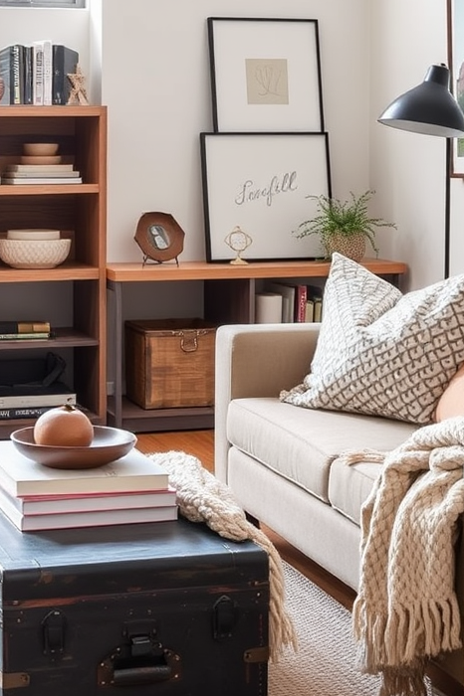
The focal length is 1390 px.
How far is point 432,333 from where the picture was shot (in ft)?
11.4

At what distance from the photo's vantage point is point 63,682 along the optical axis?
2408mm

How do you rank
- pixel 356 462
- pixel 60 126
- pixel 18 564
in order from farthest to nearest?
pixel 60 126
pixel 356 462
pixel 18 564

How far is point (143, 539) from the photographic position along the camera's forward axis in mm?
2558

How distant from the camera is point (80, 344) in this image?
206 inches

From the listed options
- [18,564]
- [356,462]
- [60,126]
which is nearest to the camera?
[18,564]

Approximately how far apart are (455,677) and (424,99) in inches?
77.7

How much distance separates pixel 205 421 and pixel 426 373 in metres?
1.99

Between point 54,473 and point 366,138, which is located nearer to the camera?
point 54,473

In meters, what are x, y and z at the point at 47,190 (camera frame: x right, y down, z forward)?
(-0.69, -0.59, 5.15)

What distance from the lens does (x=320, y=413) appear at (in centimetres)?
365

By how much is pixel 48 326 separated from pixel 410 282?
1.43 m

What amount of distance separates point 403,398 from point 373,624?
1014mm

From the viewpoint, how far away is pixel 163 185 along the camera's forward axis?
5.56m

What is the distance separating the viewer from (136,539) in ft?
8.38

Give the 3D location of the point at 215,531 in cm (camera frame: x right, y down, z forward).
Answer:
(-3, 33, 261)

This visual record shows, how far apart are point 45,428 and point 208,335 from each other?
8.96 feet

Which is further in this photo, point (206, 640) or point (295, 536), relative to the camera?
point (295, 536)

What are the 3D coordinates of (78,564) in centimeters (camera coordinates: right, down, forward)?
(-26, 36, 240)

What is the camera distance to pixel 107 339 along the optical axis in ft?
17.2

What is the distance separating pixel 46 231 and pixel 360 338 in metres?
1.98

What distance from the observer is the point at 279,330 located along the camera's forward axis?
3.93m

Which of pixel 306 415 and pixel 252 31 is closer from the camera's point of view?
pixel 306 415
